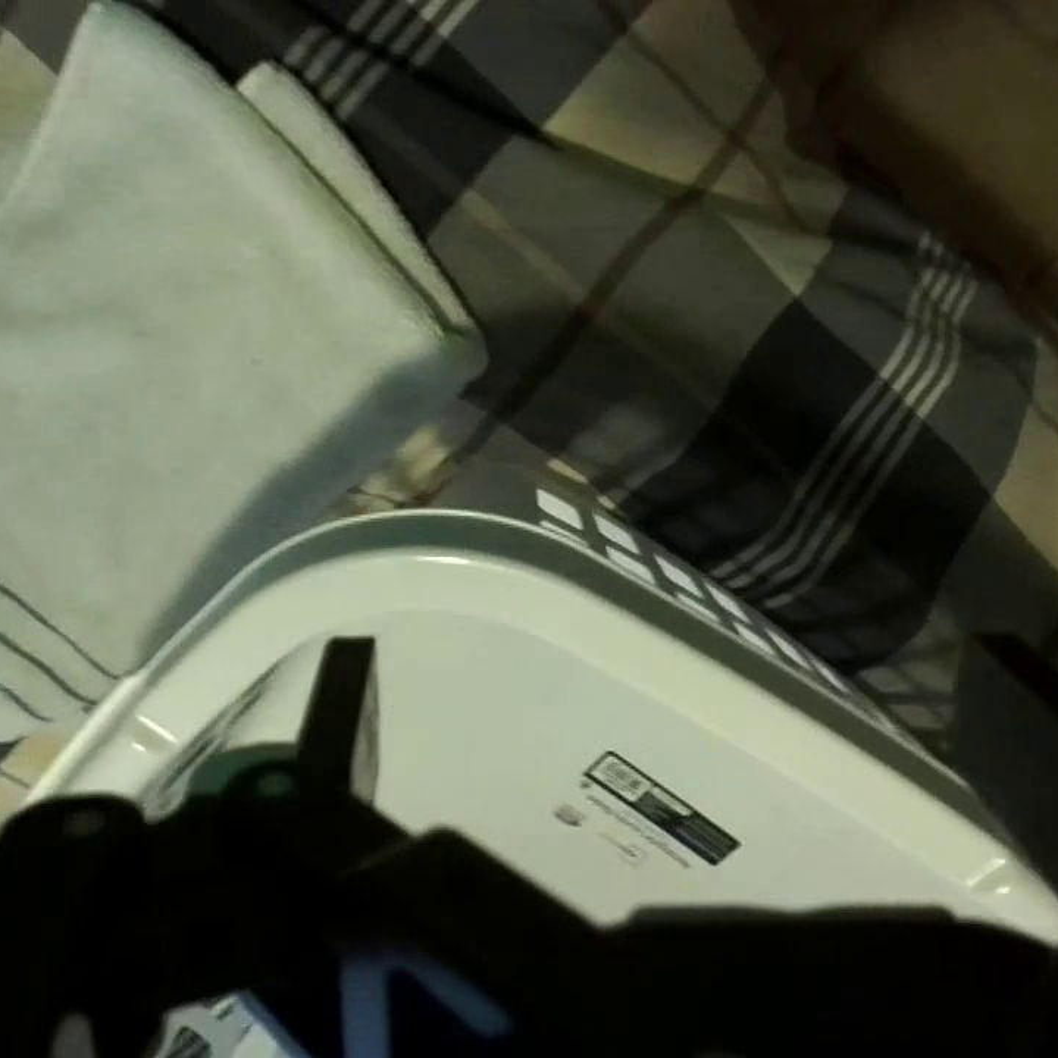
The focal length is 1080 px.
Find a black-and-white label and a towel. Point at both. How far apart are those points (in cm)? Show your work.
Black-and-white label: pixel (664, 810), depth: about 63.1 cm
Towel: pixel (128, 340), depth: about 52.0 cm
Gap across the image: about 37.8 cm
Depth gap = 63.1 - 52.0 = 11.1 cm
Distance = sqrt(gap across the image^2 + depth gap^2) = sqrt(37.8^2 + 11.1^2) = 39.4 cm
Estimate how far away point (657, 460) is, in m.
0.541
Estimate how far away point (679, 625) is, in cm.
31.6
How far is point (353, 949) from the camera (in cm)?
9.5
